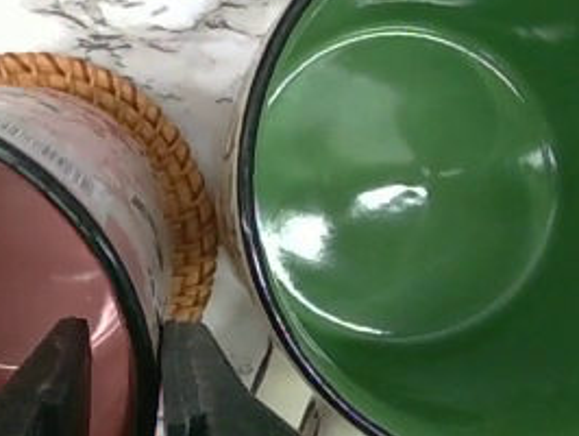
The point at (506, 20) and the point at (216, 190) differ in depth, and the closer of them is the point at (506, 20).
The point at (225, 297) and the point at (142, 376) differ in depth, and the closer of them is the point at (142, 376).
The direct distance between the point at (506, 20) and the point at (216, 190) works out to 90 mm.
The distance of the point at (225, 297) from the point at (469, 97) is about 90 mm.
The direct distance between the point at (142, 376) and the point at (488, 20) works out to 141 mm.
The distance from the camera to the point at (469, 97) comes out to 248 mm.
The point at (488, 20) has a depth from the camera of 223 mm.
